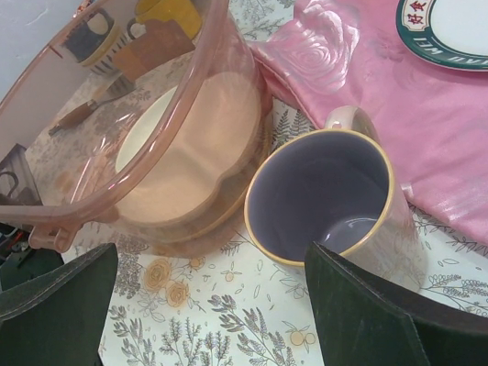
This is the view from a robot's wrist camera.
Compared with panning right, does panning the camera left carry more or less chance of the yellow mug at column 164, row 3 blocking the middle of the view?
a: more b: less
a: more
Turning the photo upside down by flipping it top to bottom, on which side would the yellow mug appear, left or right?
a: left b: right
a: left
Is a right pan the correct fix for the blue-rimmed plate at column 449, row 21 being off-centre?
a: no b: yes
b: yes
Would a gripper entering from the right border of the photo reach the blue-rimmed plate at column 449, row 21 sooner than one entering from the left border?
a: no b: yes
b: yes
